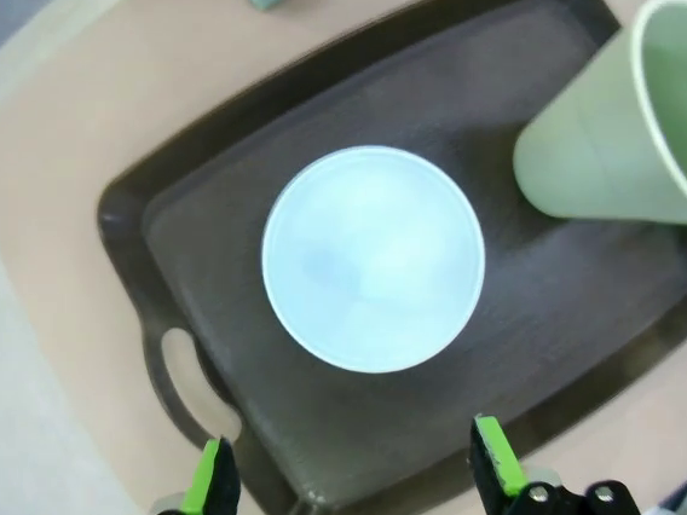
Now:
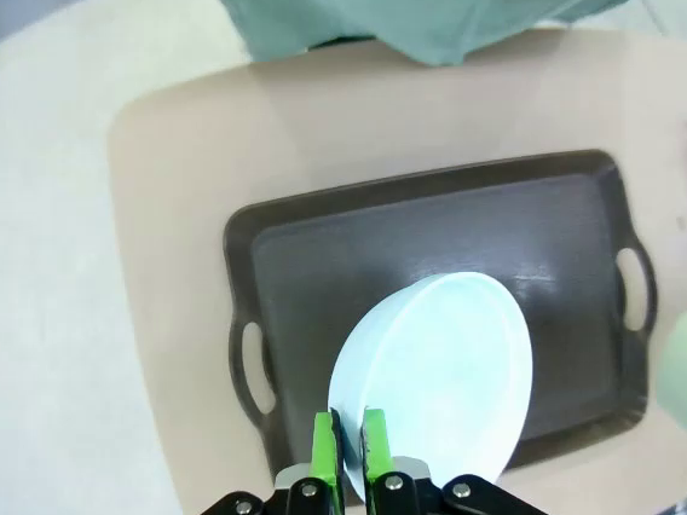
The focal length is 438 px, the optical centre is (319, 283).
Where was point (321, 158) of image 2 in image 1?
[192, 82]
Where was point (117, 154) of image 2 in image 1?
out of view
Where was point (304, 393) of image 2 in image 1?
[272, 396]
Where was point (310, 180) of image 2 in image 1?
[186, 114]
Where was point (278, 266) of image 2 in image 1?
[180, 241]
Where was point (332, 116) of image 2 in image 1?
[191, 27]
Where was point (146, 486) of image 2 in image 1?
out of view
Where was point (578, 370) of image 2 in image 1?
[631, 248]
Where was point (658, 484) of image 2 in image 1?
out of view
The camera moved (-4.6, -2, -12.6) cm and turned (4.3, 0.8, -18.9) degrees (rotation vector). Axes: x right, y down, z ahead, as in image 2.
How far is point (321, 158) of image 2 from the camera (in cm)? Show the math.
Same point in image 1: (192, 82)
Lens distortion: too large to triangulate
Depth by eye ≈ 40.2 cm
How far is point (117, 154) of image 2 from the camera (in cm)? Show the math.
Same point in image 1: out of view, so can't triangulate
Depth by eye ≈ 39.3 cm
